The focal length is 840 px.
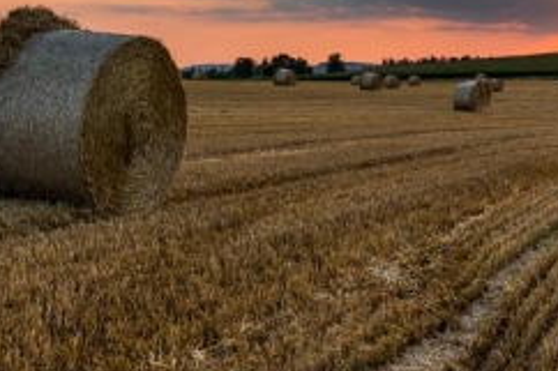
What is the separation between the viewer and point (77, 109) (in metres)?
10.3

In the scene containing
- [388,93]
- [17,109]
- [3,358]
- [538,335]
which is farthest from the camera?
[388,93]

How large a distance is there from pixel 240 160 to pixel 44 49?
557 centimetres

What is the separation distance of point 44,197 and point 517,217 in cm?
588

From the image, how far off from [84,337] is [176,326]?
616 millimetres

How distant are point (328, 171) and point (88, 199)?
5.20m

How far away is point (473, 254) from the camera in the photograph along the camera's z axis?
8.43 m

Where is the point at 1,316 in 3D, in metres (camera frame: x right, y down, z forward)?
(-1.85, 0.88, 5.81)

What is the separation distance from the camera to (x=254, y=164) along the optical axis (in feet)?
49.1

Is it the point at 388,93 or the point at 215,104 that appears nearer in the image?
the point at 215,104

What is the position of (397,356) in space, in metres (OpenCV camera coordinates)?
(0.80, 1.14, 5.62)

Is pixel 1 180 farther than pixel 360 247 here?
Yes

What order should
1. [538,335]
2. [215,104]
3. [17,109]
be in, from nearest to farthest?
[538,335], [17,109], [215,104]

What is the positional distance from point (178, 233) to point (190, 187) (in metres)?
3.62

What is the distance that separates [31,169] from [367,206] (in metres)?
4.19

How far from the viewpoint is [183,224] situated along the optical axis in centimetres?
945

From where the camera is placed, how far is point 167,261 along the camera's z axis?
7768 millimetres

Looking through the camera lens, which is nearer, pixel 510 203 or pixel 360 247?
pixel 360 247

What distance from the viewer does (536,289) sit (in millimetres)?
7016

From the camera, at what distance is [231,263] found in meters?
7.61

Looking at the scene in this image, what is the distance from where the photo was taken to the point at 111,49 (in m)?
10.9

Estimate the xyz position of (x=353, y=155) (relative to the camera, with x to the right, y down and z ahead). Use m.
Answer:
(1.52, -0.60, 16.83)

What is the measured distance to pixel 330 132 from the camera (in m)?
22.9
